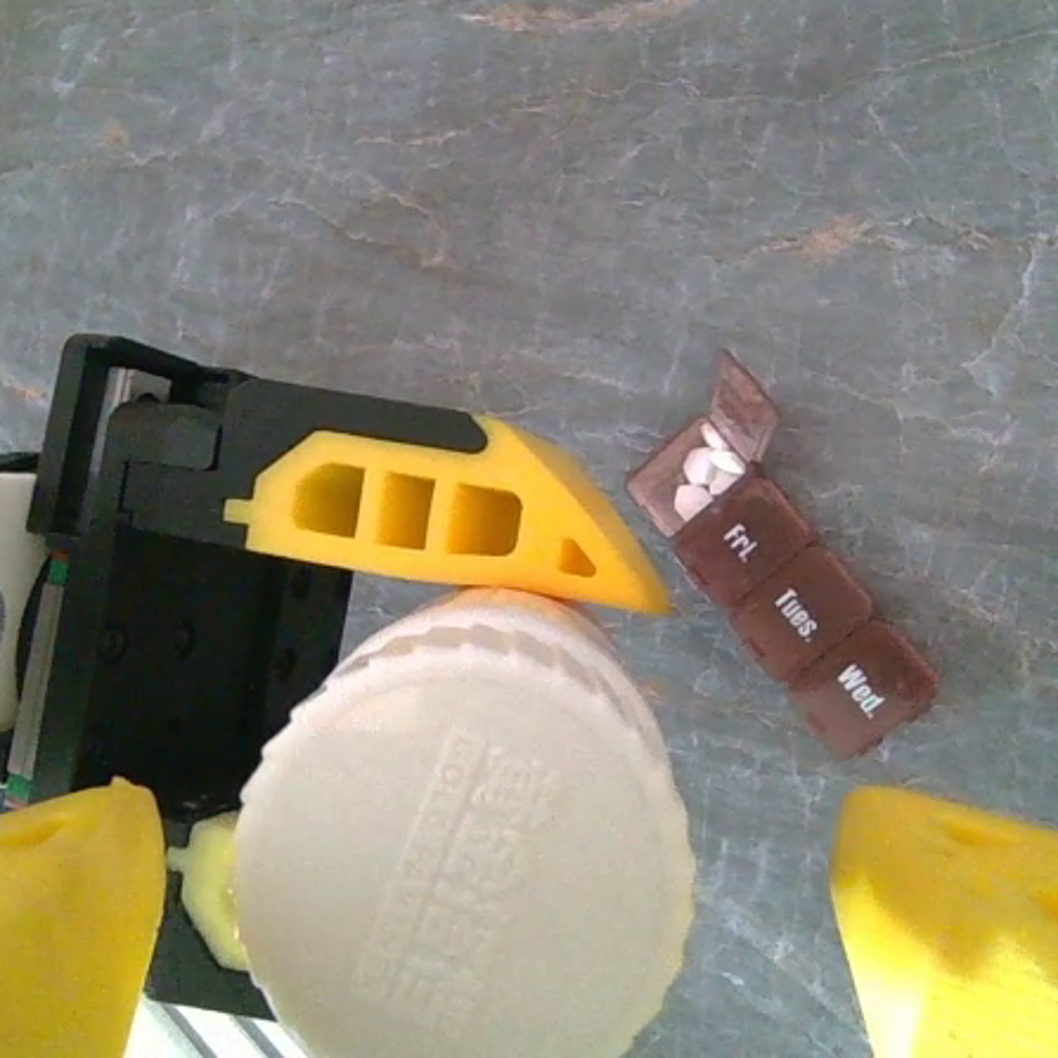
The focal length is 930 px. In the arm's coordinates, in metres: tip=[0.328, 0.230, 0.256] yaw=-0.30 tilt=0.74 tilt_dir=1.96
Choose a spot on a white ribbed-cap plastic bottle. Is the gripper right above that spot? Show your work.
White ribbed-cap plastic bottle: pixel (467, 874)
Spot straight below the gripper: (498, 830)
Gap right in the image ≈ 0.006 m, ignoring height (the point only appears left of the landing spot because of the viewpoint)
Gap up in the image ≈ 0.001 m
Image right, in the arm's axes = (cos(yaw), sin(yaw)) = (cos(-0.30), sin(-0.30)) = (0.955, -0.296)
Image up, in the arm's axes = (-sin(yaw), cos(yaw)) = (0.296, 0.955)
Move = gap right * image right + gap up * image up = 0.006 * (0.955, -0.296) + 0.001 * (0.296, 0.955) = (0.006, -0.001) m
Goal = tip + move = (0.328, 0.230) + (0.006, -0.001) = (0.334, 0.229) m
Distance to move = sqrt(0.006^2 + (-0.001)^2) = 0.006 m
Lined up (within 0.02 m)? 0.006 < 0.02, so yes
